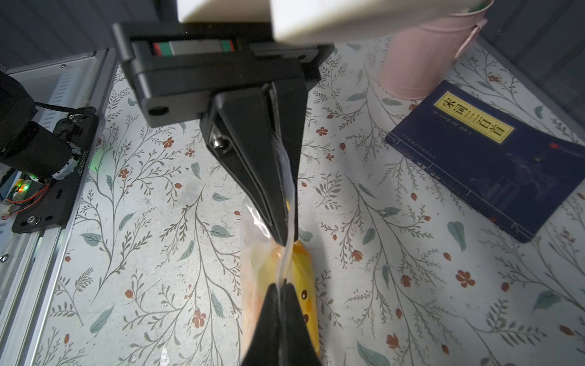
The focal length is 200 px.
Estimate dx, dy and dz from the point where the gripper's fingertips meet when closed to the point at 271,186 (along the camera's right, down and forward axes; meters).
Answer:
(-0.006, -0.048, 0.002)

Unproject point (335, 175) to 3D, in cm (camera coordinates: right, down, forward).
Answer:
(6.9, -0.6, 27.7)

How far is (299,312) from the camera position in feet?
0.245

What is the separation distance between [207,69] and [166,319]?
24.8 centimetres

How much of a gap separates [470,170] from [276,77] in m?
0.281

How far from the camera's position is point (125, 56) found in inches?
2.75

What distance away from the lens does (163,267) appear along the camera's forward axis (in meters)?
0.244

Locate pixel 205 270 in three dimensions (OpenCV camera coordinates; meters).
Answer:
(-0.091, 0.098, 0.239)

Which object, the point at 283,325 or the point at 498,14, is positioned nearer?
the point at 283,325

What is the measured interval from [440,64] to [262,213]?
0.317 m

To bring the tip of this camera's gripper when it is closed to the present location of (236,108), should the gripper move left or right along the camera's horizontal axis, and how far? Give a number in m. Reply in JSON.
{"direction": "left", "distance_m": 0.020}

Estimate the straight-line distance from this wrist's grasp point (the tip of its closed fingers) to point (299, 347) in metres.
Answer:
0.035

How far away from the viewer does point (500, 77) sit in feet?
1.058

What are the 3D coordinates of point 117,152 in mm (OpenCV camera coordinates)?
(-268, -41, 330)

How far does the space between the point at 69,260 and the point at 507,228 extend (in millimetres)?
516

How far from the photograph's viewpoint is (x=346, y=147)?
0.294m

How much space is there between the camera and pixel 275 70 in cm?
9.4

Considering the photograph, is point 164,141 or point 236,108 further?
point 164,141

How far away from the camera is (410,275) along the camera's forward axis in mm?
217

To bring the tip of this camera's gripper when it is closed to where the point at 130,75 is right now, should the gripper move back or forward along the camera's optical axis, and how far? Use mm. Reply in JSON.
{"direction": "back", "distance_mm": 23}

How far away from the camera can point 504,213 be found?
22.5cm

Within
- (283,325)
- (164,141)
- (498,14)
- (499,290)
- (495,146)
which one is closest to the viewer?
(283,325)

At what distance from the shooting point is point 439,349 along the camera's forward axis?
189 millimetres

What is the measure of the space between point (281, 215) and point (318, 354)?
6.78 inches

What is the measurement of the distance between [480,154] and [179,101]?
0.336m

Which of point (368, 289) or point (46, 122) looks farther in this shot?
point (46, 122)

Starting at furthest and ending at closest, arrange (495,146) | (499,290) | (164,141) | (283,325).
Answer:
(164,141) → (495,146) → (499,290) → (283,325)
